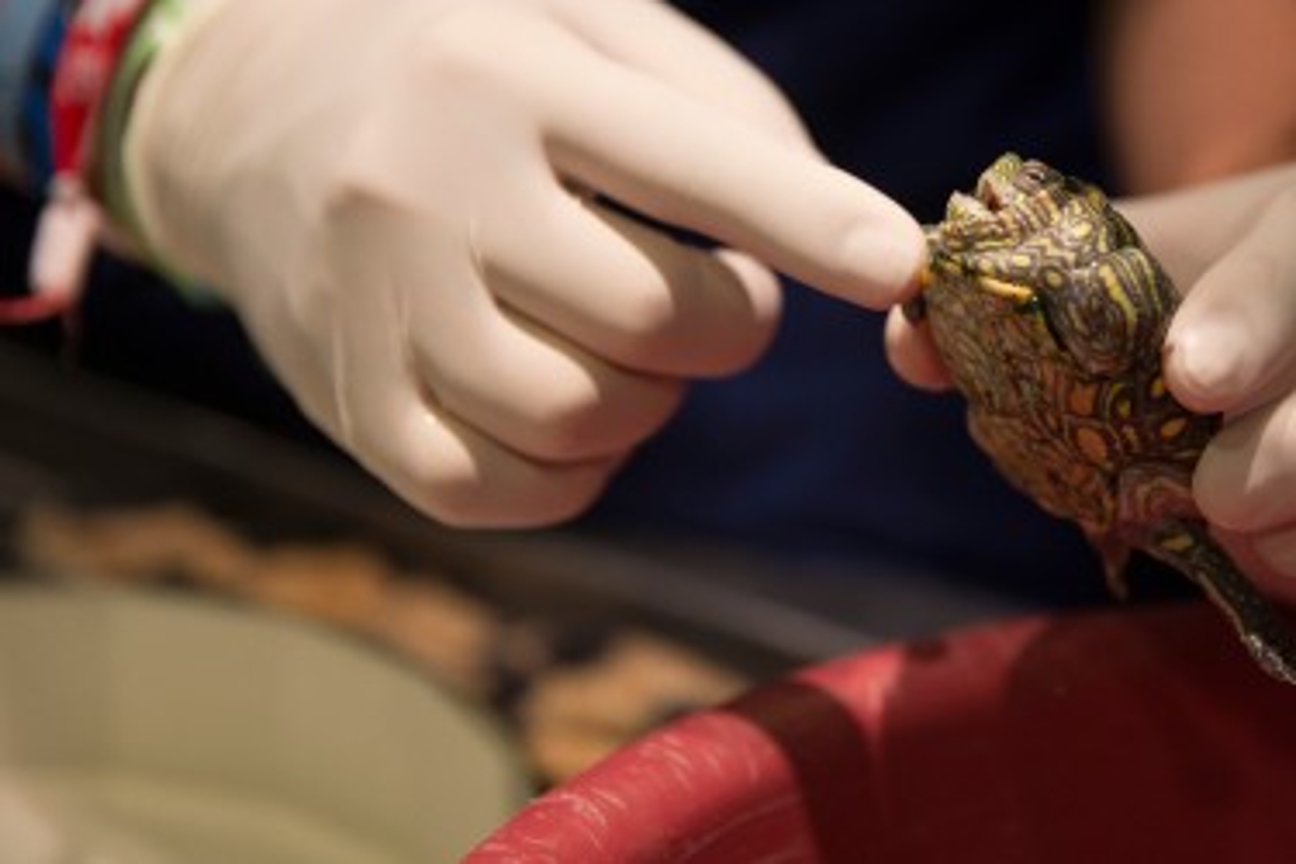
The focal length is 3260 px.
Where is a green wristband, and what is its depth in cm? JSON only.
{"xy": [129, 88], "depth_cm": 70.7}
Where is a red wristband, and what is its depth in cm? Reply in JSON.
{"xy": [115, 25], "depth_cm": 70.5}
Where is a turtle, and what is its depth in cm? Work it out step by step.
Pixel: (1080, 381)
Edge pixels: (976, 188), (1280, 679)
Size in pixels = sqrt((1280 - 976)**2 + (679 - 188)**2) = 577 px
Physical size ~ 9.8 cm
Depth = focal length * physical size / size in pixels = 3260 * 9.8 / 577 = 55.4 cm
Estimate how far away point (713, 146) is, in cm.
59.3
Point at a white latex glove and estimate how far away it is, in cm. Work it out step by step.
Pixel: (485, 212)
Edge pixels: (133, 129), (900, 295)
Size in pixels = sqrt((900 - 133)**2 + (295 - 129)**2) = 785 px
Physical size ~ 15.2 cm
Depth = focal length * physical size / size in pixels = 3260 * 15.2 / 785 = 63.1 cm
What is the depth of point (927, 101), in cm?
89.1
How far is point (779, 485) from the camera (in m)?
0.907
